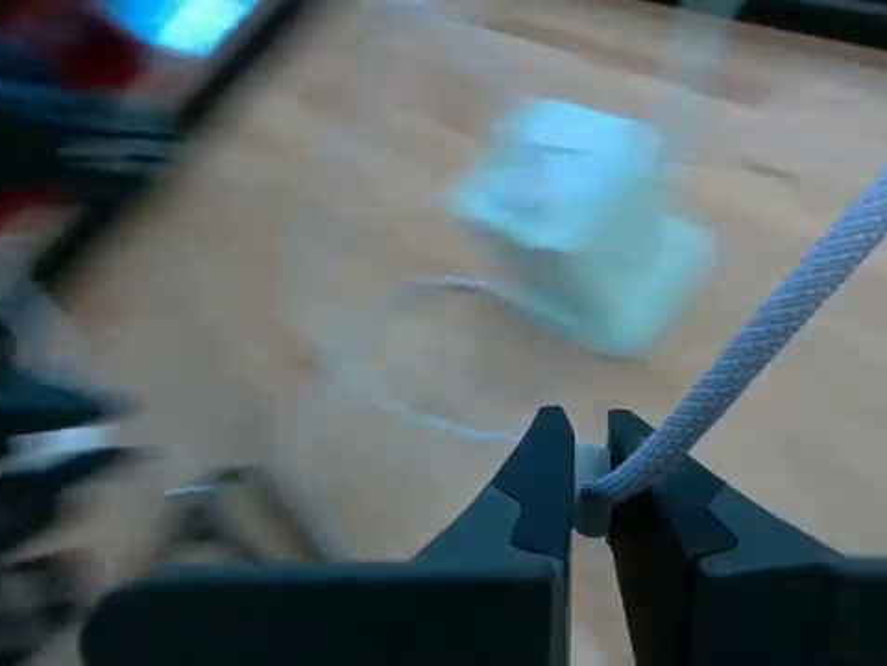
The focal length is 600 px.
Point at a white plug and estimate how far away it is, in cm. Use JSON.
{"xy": [560, 197], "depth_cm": 23.5}
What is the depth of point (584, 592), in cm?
25.4
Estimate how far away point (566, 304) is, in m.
0.277
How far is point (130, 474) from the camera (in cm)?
40.2
